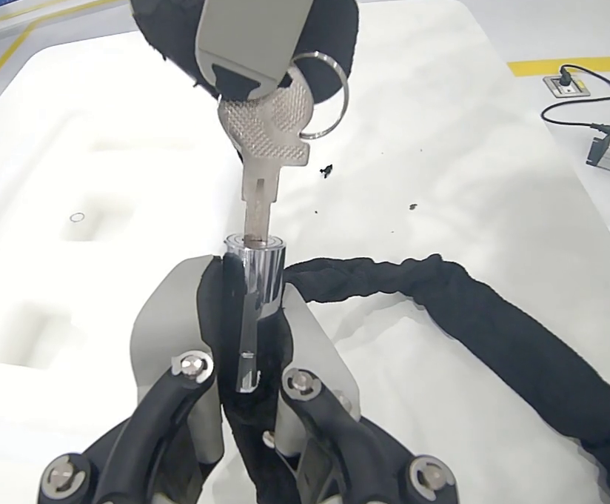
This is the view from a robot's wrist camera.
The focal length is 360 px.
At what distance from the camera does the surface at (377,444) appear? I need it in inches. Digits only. 2.9
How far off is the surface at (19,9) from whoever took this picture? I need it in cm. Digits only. 252.7
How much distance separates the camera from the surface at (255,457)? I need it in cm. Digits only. 10.1
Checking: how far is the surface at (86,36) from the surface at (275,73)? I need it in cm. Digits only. 274.5
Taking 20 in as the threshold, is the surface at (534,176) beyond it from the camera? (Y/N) N.
